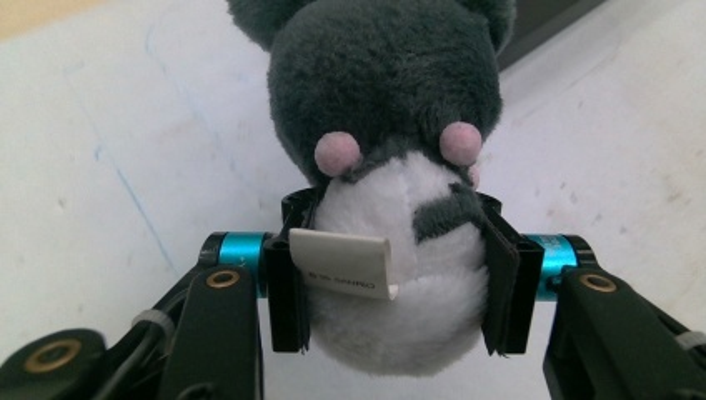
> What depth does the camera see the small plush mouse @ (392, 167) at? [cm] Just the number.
6.7
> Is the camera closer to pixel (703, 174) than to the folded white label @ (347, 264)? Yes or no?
No
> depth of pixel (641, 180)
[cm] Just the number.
21.3
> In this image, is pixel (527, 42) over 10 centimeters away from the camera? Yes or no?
Yes
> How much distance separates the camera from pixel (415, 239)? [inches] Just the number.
2.4
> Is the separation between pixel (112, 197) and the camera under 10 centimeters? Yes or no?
No
